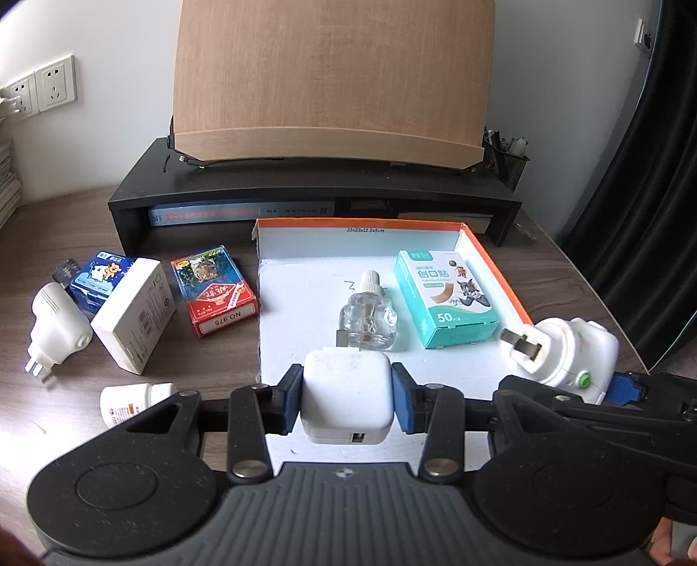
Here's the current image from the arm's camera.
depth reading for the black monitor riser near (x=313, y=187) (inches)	12
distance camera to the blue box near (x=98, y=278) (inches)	9
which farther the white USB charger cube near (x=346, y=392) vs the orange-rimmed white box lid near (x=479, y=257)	orange-rimmed white box lid
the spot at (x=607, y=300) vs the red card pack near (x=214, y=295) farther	spot at (x=607, y=300)
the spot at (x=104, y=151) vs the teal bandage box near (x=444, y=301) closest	teal bandage box near (x=444, y=301)
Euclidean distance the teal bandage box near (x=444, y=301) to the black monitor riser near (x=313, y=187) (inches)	7
